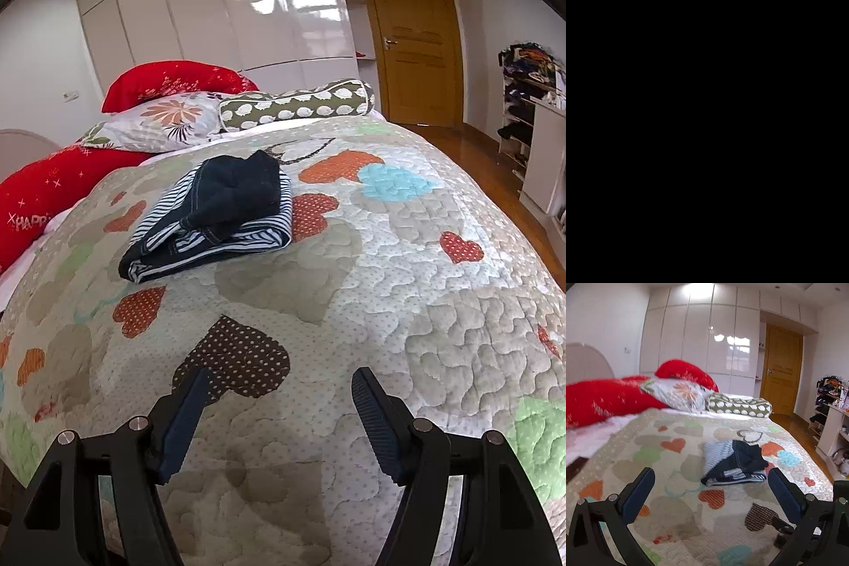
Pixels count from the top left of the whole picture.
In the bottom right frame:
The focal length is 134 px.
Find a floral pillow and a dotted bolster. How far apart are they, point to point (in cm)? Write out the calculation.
Floral pillow: pixel (678, 393), depth: about 78.1 cm
Dotted bolster: pixel (739, 406), depth: about 80.8 cm
Difference across the image: about 38.2 cm
Depth difference = 80.8 - 78.1 = 2.7 cm
Distance = sqrt(difference across the image^2 + depth difference^2) = sqrt(38.2^2 + 2.7^2) = 38.3 cm
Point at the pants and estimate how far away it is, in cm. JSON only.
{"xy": [736, 462], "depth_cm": 32.5}
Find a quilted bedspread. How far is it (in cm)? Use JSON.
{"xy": [678, 492], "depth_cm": 28.1}
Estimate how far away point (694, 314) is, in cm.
168.1
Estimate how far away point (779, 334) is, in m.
2.210
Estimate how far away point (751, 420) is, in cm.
74.8
